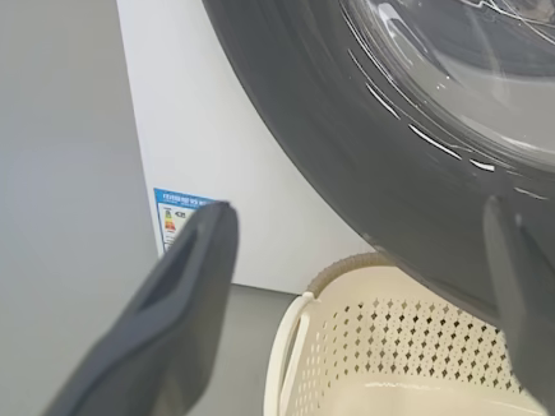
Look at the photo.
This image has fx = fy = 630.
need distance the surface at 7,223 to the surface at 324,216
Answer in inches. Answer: 15in
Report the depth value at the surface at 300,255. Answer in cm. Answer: 60cm
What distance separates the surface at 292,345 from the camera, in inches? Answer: 19in
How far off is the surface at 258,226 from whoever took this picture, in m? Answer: 0.58m
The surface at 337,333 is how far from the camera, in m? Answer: 0.55m
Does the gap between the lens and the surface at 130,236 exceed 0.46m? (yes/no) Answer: Yes
